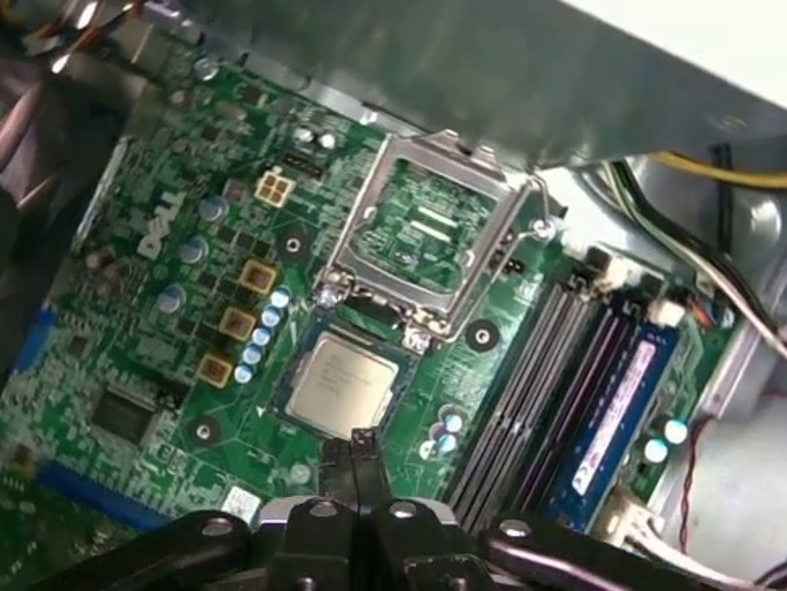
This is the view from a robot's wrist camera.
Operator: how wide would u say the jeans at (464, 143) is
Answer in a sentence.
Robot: The camera can't see the jeans from here.
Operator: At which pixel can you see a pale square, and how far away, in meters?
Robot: (344, 387), 0.226 metres
